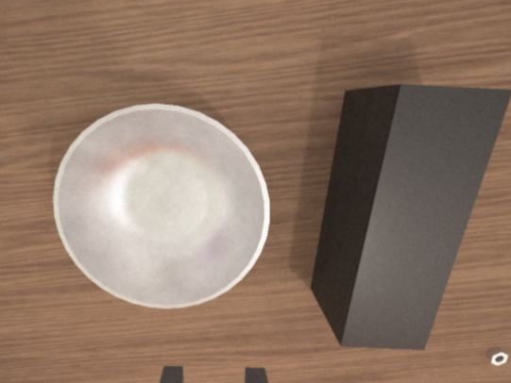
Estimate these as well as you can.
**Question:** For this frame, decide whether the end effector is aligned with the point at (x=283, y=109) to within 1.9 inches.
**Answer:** No.

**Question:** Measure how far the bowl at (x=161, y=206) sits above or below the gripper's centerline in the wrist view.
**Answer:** 0.8 inches up.

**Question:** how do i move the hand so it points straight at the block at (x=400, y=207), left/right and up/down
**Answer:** 4.0 inches right / 1.6 inches up.

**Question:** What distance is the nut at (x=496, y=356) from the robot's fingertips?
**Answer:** 12.5 inches.

